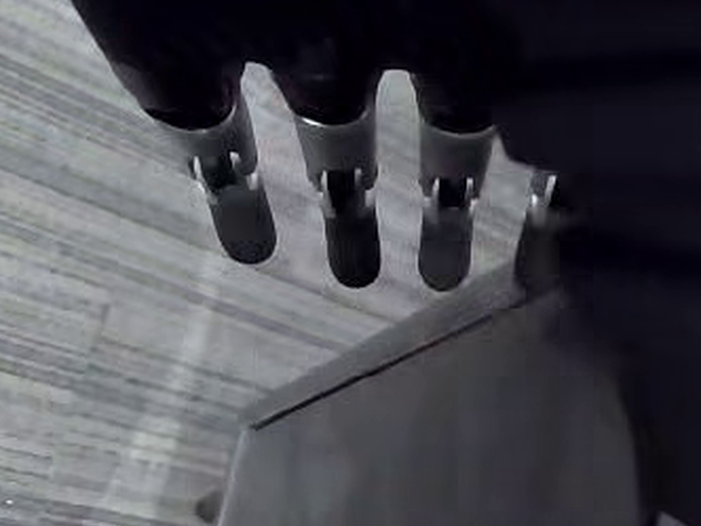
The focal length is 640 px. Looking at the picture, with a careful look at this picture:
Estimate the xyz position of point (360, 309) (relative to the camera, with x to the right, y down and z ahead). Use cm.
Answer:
(1.1, 5.5, 76.0)

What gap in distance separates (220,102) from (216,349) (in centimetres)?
59.3

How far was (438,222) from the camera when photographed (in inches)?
6.54

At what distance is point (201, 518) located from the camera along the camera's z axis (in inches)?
25.53

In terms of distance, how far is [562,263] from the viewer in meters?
0.067

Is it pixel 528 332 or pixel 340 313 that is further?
pixel 340 313

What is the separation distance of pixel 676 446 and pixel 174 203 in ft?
2.340

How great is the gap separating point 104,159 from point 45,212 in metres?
0.078

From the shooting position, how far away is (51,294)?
678mm

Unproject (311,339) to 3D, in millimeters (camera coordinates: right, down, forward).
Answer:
(-43, 87, 735)

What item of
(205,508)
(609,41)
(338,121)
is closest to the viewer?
(609,41)

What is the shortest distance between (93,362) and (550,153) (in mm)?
673

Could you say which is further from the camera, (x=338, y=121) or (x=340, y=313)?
(x=340, y=313)

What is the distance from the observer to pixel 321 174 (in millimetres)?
179

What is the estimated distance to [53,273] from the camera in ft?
2.244

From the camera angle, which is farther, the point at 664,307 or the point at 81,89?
the point at 81,89

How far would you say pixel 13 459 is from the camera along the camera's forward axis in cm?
63.1

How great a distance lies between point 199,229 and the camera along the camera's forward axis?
0.741m

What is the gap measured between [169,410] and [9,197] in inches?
9.67

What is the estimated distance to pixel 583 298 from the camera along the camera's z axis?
6.4 cm

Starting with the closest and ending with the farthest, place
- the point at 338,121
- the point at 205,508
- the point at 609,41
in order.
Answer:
the point at 609,41
the point at 338,121
the point at 205,508

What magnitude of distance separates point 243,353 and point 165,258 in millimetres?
122

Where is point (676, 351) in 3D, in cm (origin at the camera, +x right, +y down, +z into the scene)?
(3.0, 0.8, 5.6)
